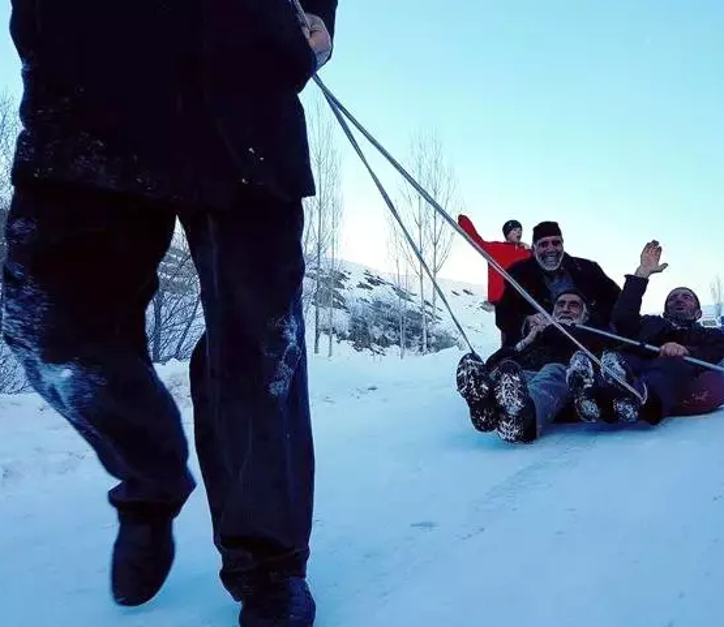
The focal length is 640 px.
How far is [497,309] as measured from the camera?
138 inches

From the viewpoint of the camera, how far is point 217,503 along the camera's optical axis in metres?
1.09

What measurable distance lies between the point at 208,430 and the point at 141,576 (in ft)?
0.85

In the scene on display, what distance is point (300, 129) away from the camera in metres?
1.01

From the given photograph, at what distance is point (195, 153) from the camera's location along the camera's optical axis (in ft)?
3.04

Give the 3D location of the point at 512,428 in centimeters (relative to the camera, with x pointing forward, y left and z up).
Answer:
(240, -57, -43)

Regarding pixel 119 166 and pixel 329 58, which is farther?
pixel 329 58

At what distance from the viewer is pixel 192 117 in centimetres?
93

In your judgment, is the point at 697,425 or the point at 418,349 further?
the point at 418,349

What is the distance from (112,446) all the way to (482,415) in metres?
1.70

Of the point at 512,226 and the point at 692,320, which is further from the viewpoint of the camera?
the point at 512,226

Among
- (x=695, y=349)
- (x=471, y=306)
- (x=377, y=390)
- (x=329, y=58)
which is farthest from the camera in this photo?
(x=471, y=306)

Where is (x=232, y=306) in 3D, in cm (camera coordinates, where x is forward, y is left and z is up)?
(98, 20, 1)

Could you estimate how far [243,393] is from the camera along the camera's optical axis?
99 centimetres

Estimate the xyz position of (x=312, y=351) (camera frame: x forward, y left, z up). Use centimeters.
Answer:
(1486, 115, -88)

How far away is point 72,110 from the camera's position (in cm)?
89

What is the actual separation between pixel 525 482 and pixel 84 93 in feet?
4.80

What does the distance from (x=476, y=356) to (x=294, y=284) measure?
1.64 metres

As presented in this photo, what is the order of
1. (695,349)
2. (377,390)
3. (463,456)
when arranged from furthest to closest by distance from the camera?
1. (377,390)
2. (695,349)
3. (463,456)

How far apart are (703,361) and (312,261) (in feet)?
47.2

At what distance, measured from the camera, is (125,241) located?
3.29ft

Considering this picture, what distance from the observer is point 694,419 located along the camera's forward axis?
8.99ft

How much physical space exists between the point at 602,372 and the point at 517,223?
3.90 m
